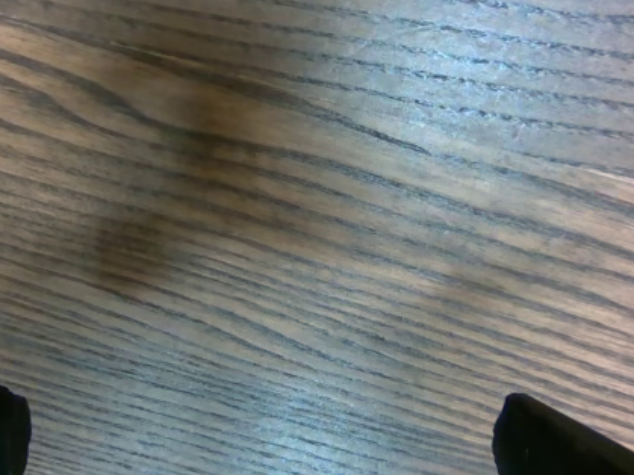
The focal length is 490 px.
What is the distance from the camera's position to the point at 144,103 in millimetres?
109

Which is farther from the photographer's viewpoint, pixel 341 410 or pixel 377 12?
pixel 341 410

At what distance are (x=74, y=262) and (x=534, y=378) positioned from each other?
0.119 metres

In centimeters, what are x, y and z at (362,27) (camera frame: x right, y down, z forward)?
(0.9, -4.5, 10.8)

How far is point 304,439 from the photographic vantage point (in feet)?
0.427

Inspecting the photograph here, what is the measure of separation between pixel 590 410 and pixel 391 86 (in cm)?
9.6

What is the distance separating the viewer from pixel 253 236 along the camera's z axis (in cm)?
11.7

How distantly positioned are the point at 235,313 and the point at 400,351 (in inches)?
1.66

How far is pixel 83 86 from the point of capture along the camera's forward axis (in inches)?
4.21

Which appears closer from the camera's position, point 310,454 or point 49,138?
point 49,138

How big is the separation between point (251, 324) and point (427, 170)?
0.183 ft

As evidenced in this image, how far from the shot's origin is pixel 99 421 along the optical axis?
0.126m

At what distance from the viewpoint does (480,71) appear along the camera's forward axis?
11.2 cm

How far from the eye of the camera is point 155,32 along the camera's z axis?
0.106 m

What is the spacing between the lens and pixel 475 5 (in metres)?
0.109

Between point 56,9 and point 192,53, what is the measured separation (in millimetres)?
32

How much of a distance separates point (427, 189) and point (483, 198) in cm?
1.3

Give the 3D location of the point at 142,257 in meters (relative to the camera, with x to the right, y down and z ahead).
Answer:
(-0.043, 0.005, 0.117)

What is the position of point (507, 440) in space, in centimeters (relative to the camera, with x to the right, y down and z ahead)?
(3.5, 3.8, 9.6)

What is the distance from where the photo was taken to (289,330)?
0.123 m
